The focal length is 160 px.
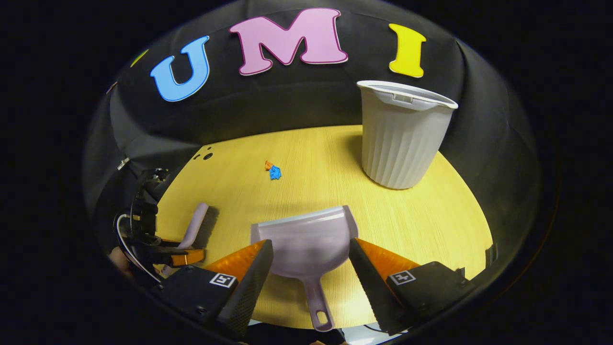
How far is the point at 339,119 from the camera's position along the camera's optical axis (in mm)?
575

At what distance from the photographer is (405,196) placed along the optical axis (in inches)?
12.32

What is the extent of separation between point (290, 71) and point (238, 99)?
0.229 meters

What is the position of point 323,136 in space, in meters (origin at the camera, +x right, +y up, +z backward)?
(0.063, 0.173, -0.566)

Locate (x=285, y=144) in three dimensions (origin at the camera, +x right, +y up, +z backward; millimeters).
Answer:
(-83, 134, -554)

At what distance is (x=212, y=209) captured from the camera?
0.358m

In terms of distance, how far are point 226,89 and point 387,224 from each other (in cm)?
68.1

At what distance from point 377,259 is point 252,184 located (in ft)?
1.264

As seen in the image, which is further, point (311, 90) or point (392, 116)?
point (311, 90)

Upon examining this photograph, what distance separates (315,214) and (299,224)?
40 mm

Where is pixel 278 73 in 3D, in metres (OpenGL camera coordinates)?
(-0.095, 0.389, -0.398)

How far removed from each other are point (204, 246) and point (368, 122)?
491mm

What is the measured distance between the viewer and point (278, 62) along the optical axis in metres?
0.362

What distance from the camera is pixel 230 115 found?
20.73 inches

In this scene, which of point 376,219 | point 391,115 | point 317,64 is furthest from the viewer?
point 317,64

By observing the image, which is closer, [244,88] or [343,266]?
[343,266]

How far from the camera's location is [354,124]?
597mm

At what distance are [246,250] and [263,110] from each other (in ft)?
1.839

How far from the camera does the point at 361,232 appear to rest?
0.269m

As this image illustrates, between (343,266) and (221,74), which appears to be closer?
(343,266)

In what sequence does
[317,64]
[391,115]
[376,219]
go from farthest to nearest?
1. [317,64]
2. [376,219]
3. [391,115]

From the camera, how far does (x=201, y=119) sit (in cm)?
52.0

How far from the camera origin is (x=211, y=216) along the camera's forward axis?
13.34 inches
